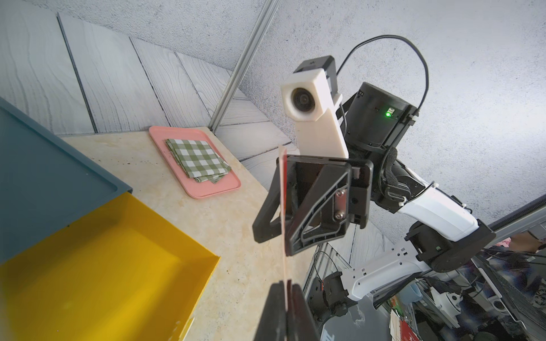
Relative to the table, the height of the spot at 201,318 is 0.000 meters.
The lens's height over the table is 0.457 meters.
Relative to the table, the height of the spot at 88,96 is 0.087 meters.
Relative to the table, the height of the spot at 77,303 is 0.154 meters.
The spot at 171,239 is 0.181 meters above the table.
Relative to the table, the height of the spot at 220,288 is 0.000 meters.
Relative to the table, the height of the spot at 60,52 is 0.176 meters.
